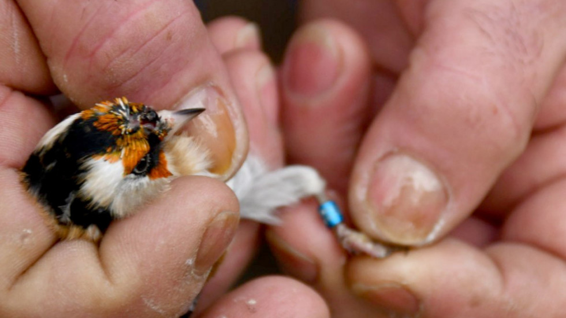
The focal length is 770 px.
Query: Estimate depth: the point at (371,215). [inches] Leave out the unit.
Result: 6.7
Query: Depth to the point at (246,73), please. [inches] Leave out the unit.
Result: 7.7
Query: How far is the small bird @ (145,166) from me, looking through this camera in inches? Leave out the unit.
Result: 5.4
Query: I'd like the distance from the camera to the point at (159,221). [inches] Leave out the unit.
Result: 5.1
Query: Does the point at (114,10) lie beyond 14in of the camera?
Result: Nope.
